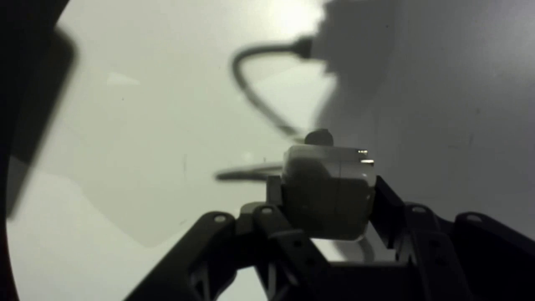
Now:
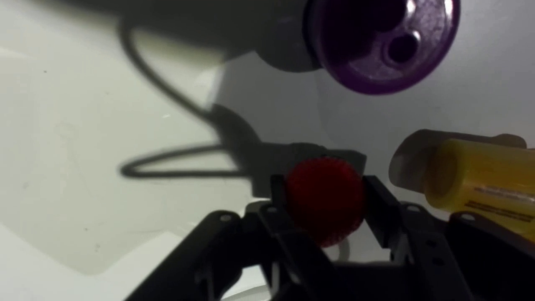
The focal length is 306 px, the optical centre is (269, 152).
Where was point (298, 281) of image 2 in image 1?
on the gripper
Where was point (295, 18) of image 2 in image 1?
out of view
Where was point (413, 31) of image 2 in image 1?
out of view
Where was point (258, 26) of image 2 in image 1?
out of view
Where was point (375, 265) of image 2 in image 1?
on the gripper
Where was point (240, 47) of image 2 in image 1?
out of view
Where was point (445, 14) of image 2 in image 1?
out of view
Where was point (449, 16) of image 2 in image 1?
out of view
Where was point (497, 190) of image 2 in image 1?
out of view
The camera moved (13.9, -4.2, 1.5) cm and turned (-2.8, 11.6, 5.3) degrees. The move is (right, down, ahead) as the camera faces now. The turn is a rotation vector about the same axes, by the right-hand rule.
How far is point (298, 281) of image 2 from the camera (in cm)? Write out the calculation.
Same point in image 1: it moves with the camera, so can't triangulate
Depth ~ 8.1 cm
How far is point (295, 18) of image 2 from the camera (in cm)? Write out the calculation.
Same point in image 1: out of view, so can't triangulate
Depth ~ 14.9 cm
